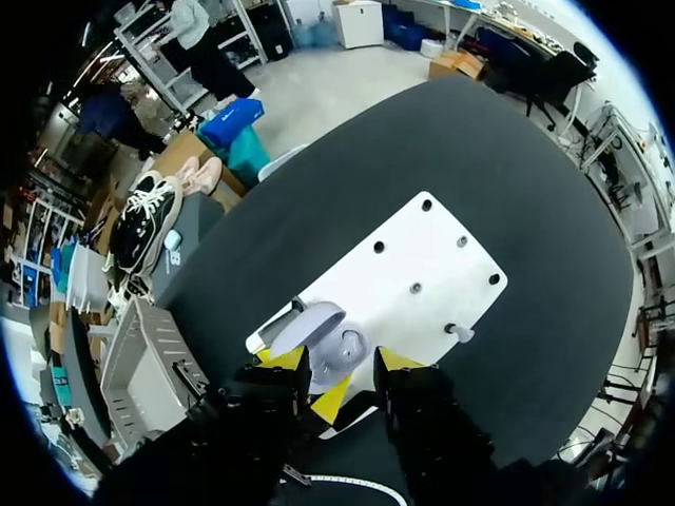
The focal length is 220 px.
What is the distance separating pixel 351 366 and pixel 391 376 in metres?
0.036

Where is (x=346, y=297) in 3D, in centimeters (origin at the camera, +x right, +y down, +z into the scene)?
(0.5, 3.6, 24.2)

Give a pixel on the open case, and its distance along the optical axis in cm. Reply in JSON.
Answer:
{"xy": [329, 347], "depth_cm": 11.3}

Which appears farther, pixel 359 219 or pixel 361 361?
pixel 359 219

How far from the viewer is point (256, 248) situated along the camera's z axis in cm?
28.4

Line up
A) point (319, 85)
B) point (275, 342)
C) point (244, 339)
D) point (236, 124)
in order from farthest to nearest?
1. point (319, 85)
2. point (236, 124)
3. point (244, 339)
4. point (275, 342)

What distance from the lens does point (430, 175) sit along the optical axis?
0.886 ft

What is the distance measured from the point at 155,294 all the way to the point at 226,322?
15.44 inches

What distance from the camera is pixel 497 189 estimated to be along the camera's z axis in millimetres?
251

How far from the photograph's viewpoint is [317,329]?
10.3 centimetres

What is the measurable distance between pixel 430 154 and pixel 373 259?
0.184 metres

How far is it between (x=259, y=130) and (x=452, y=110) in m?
1.568

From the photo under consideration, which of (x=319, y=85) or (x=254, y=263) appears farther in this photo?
(x=319, y=85)

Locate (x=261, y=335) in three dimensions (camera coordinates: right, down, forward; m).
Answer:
(-0.088, 0.077, 0.221)

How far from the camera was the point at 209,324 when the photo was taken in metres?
0.271

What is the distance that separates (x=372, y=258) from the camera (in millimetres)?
248

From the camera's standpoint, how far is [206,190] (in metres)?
0.608

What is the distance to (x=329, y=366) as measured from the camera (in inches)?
4.37
